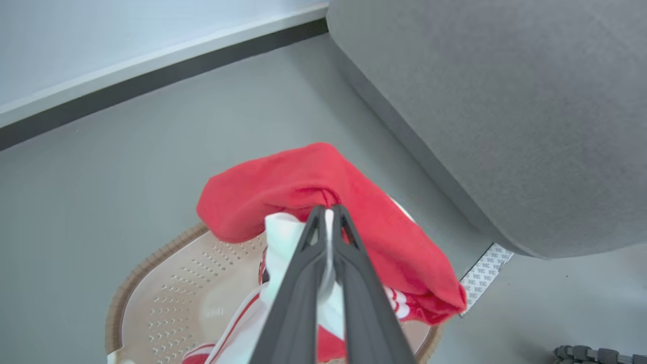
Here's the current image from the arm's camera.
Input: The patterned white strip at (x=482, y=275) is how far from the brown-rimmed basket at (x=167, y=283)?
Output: Approximately 20.0 in.
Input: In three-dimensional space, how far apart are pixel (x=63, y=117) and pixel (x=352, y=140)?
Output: Approximately 20.2 in.
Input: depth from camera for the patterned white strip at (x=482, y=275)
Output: Approximately 17.8 in.
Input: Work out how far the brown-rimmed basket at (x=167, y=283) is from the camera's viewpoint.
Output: Approximately 10.2 in.
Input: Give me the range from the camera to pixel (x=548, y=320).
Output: Approximately 17.5 in.
